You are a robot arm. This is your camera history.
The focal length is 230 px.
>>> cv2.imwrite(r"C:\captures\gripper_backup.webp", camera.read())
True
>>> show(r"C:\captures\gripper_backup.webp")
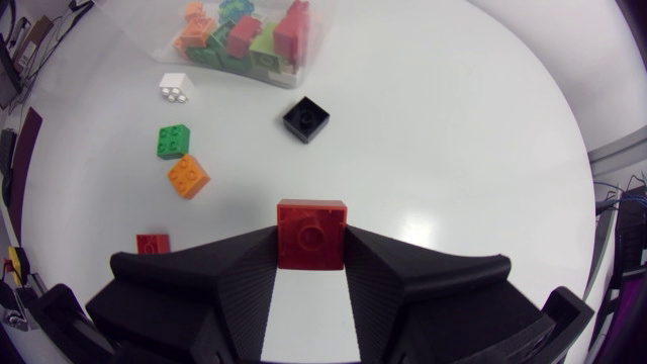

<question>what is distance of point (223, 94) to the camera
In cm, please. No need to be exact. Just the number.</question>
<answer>24</answer>
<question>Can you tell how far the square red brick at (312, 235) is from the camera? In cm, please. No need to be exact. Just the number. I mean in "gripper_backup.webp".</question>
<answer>10</answer>
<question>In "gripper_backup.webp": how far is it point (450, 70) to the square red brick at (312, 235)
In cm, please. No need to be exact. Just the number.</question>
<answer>30</answer>
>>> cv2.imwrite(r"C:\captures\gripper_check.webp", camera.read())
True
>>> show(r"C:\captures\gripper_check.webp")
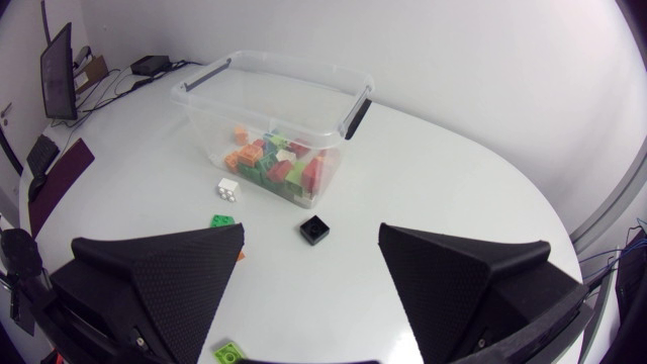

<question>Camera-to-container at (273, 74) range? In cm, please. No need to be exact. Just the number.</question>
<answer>40</answer>
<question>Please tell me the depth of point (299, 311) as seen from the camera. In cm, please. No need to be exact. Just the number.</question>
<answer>26</answer>
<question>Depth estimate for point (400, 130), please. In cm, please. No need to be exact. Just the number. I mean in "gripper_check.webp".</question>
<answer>53</answer>
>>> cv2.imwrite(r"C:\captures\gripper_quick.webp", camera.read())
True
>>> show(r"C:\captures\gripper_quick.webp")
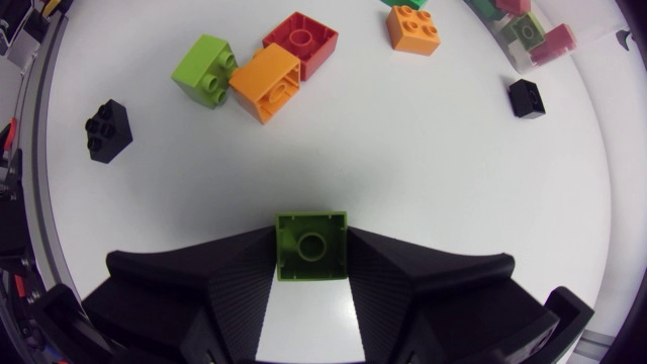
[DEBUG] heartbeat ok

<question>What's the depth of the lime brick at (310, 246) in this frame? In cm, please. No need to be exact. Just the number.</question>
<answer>10</answer>
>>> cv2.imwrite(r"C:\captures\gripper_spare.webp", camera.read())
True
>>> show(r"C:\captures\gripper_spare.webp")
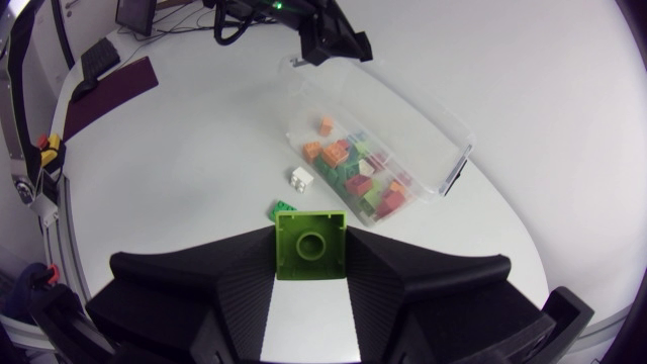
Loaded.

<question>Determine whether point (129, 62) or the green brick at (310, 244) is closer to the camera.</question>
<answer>green brick at (310, 244)</answer>
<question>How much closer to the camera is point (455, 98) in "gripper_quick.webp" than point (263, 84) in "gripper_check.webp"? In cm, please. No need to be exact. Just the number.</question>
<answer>28</answer>
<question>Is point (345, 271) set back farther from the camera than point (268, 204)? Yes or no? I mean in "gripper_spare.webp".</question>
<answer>No</answer>
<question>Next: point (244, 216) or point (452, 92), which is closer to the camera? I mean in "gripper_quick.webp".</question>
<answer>point (244, 216)</answer>
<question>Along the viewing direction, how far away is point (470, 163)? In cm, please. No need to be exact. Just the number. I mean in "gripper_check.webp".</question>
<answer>47</answer>
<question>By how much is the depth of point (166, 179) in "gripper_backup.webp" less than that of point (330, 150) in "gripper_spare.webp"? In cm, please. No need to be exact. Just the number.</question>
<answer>12</answer>
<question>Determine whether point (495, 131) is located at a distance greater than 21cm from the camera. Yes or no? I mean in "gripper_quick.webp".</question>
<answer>No</answer>
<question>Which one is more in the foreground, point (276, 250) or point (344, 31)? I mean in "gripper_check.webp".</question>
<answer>point (276, 250)</answer>
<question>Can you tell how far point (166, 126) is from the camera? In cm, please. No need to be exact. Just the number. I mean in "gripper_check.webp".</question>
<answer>52</answer>
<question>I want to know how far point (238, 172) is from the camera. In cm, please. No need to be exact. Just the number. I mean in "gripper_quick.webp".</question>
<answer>12</answer>
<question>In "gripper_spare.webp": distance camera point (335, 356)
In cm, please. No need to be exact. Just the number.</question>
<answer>25</answer>
